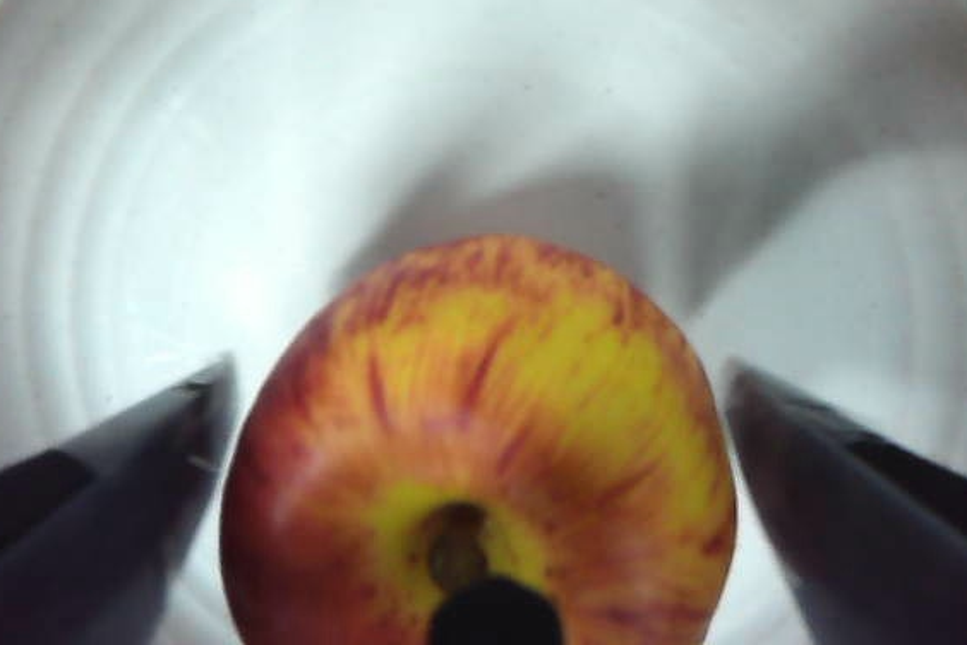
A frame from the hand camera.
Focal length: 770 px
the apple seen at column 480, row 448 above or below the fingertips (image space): below
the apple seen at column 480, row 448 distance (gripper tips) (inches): 2.0
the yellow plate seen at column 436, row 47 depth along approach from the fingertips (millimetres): 24
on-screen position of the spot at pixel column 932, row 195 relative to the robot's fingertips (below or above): above
